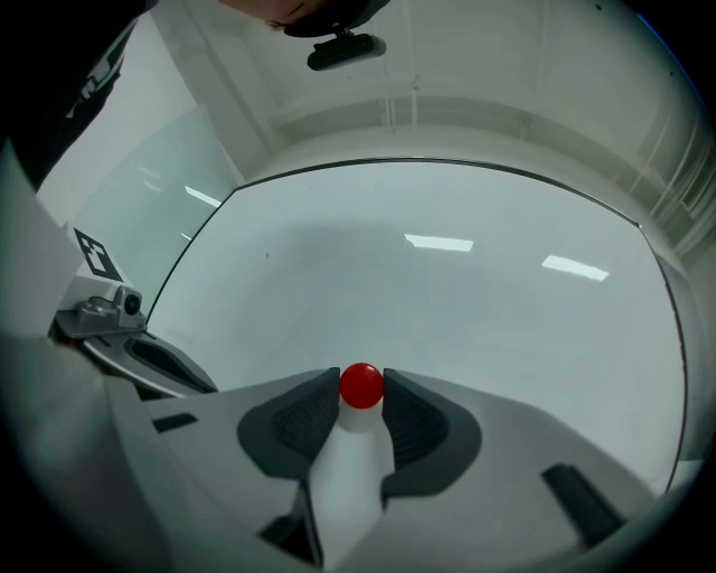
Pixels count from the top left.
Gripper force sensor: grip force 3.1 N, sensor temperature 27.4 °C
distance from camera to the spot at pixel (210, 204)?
Around 105.6cm.
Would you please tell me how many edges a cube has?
Twelve edges
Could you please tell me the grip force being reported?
3.1 N
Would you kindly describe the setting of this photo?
A plain, white-walled indoor room
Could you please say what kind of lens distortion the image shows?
Strong wide-angle, fisheye-like curving
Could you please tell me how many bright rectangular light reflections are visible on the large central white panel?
There are two bright reflections on the central panel.
